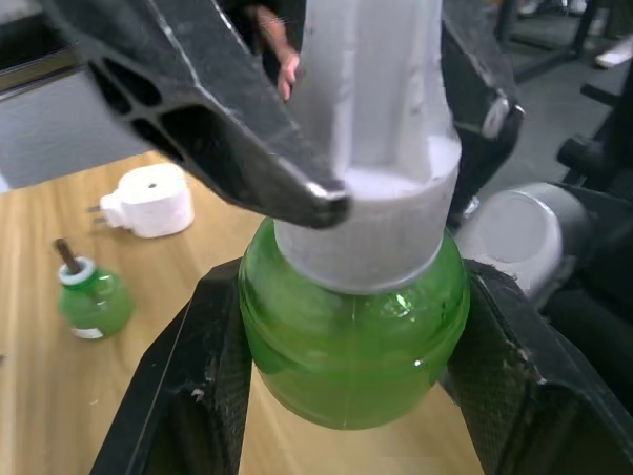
Q1. If I'm looking through this camera, how far away is the mosquito repellent heater @ (148, 199)?
A1. About 34.7 cm

Q2. Estimate depth: the spot at (320, 461).
A2. About 21.8 cm

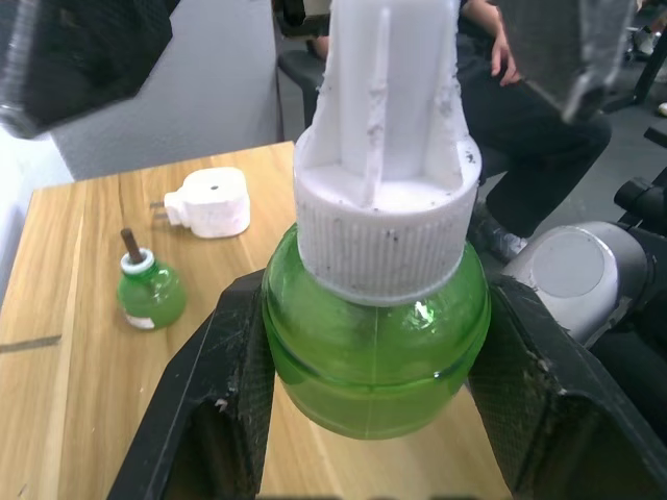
Q3. If I'm looking through this camera, how far away is the spot at (231, 425)?
A3. About 5.8 cm

Q4. Estimate depth: the mosquito repellent heater @ (208, 204).
A4. About 35.8 cm

